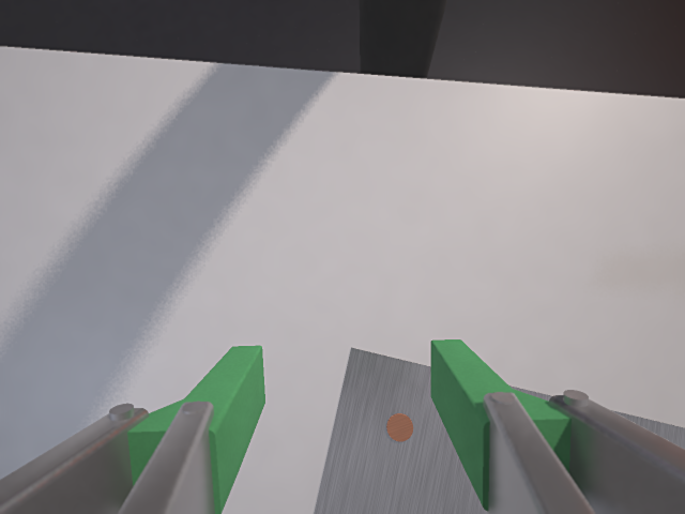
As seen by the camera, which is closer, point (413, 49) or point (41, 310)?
point (41, 310)

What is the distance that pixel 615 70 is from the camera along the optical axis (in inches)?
41.62

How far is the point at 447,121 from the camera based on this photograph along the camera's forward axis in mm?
325

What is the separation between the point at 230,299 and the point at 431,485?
197 mm

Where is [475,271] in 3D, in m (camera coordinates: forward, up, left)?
(0.305, -0.011, -0.100)

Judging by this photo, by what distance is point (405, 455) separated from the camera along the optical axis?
0.29 meters

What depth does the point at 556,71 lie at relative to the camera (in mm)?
1065

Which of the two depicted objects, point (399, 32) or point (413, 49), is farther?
point (413, 49)

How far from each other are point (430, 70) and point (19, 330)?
1064mm

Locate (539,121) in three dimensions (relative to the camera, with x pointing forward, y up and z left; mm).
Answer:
(321, 107, -156)

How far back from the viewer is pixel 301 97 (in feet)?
1.10

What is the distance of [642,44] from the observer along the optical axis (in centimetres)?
106.4

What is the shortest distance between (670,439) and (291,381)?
267 mm

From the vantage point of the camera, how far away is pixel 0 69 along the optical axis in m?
0.35

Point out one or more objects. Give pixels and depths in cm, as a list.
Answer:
- coin (399, 427): 28.8 cm

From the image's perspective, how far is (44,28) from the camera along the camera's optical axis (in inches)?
45.74

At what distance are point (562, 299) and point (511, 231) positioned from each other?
0.06m

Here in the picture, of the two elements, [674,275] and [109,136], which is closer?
[674,275]
